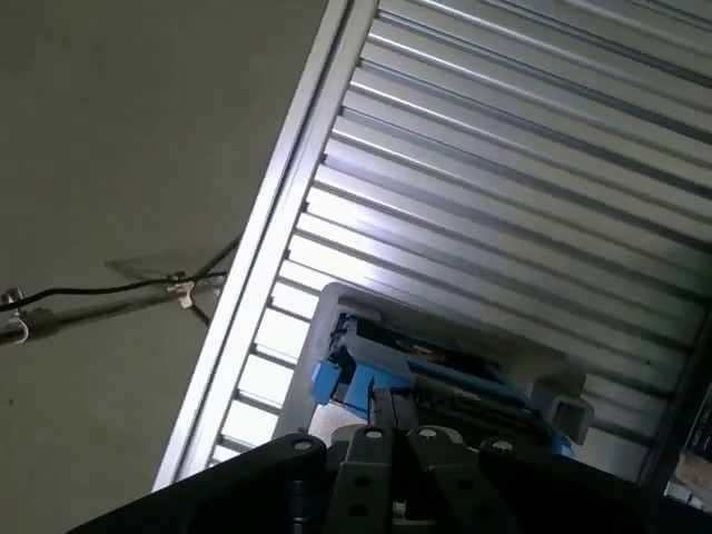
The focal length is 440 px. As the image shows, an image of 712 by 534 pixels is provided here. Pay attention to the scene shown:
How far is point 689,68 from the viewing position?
0.336 metres

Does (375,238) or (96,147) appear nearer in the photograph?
(375,238)

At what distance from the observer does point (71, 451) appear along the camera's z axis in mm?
1192

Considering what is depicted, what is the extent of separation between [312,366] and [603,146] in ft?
0.927

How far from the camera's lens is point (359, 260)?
0.345 metres

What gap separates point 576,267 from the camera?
1.118 ft

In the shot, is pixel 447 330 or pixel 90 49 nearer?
pixel 447 330

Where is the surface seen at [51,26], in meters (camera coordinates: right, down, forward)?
(-0.808, -0.658, 1.161)

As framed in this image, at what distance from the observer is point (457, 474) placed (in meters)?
0.100

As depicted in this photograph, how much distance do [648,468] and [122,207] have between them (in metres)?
1.221

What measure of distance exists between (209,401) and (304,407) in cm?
7.8

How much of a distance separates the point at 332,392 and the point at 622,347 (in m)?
0.268

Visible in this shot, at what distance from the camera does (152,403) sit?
1181 mm

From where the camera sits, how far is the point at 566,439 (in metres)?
0.189

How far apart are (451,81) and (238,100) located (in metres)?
0.935

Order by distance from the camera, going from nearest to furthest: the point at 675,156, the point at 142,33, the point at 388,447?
1. the point at 388,447
2. the point at 675,156
3. the point at 142,33

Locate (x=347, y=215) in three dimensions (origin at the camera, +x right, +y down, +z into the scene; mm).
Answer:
(-6, -45, 344)

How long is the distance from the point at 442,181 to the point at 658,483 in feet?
0.921

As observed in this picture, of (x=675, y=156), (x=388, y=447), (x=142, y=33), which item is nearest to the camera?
(x=388, y=447)

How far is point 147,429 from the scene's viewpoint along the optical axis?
46.62 inches

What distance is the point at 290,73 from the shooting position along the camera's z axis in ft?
3.714

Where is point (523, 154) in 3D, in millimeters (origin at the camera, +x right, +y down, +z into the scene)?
(130, -93, 340)

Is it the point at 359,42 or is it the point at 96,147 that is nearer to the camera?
the point at 359,42
